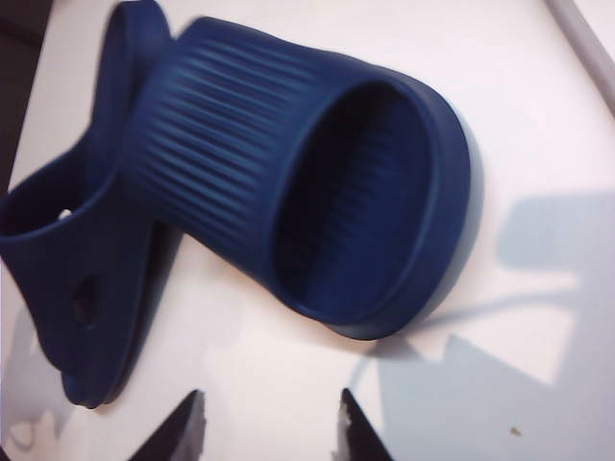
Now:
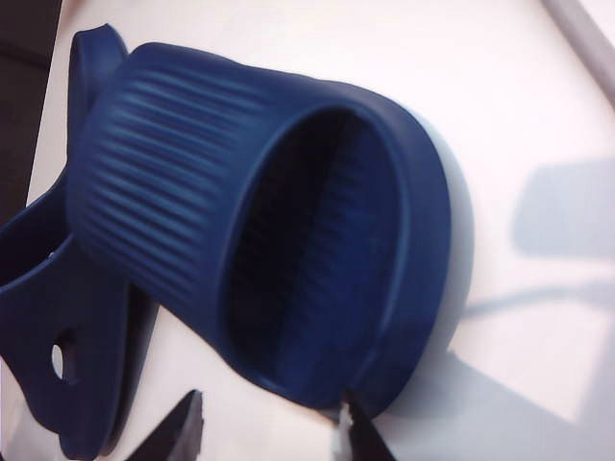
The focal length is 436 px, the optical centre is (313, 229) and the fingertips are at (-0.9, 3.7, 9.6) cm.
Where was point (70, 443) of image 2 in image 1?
[76, 386]
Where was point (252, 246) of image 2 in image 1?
[296, 195]
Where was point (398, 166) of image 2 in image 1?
[430, 131]
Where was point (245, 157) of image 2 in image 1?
[299, 116]
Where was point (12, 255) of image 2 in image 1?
[33, 208]
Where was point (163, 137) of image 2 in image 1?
[223, 97]
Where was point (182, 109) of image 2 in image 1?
[240, 74]
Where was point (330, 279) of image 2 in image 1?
[359, 226]
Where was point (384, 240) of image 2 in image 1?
[413, 194]
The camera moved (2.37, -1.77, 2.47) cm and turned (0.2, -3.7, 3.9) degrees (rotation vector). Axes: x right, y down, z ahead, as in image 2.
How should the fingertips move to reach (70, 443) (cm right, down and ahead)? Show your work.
In image 1: (76, 386)
Lens distortion: small
Corrected for the turn = (76, 386) rotated by (-0.2, 3.7, -3.9) degrees = (122, 397)
Shift in x = 122 - 70 = 52 px
Pixels from centre = 122 - 313 = -191 px
Depth = (focal length · move right - pixels from centre · move ahead) / shift = (436 · 2.37 - (-191) · 2.47) / 52 = (1033.32 - (-471.77)) / 52 = 1505.09 / 52 = 28.9 cm
Right of the camera = (x - centre x) · depth / focal length = (70 - 313) · 28.9 / 436 = -16.1 cm
Down from the camera = (y - centre y) · depth / focal length = (443 - 229) · 28.9 / 436 = 14.2 cm
Offset = (right, down, depth) - fingertips = (-16.1, 14.2, 28.9) - (-0.9, 3.7, 9.6) = (-15.2, 10.5, 19.3) cm
If I closed now, would that point be between the fingertips? no
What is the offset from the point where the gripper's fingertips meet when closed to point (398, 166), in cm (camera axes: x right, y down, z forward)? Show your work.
In image 1: (430, 131)
Lens distortion: small
Corrected for the turn = (430, 131) rotated by (-0.2, 3.7, -3.9) degrees = (454, 122)
Shift in x = 454 - 398 = 56 px
Pixels from centre = 454 - 313 = 141 px
Depth = (focal length · move right - pixels from centre · move ahead) / shift = (436 · 2.37 - 141 · 2.47) / 56 = (1033.32 - 348.27) / 56 = 685.05 / 56 = 12.2 cm
Right of the camera = (x - centre x) · depth / focal length = (398 - 313) · 12.2 / 436 = 2.4 cm
Down from the camera = (y - centre y) · depth / focal length = (166 - 229) · 12.2 / 436 = -1.8 cm
Offset = (right, down, depth) - fingertips = (2.4, -1.8, 12.2) - (-0.9, 3.7, 9.6) = (3.3, -5.5, 2.6) cm
If I closed now, would that point be between the fingertips? no
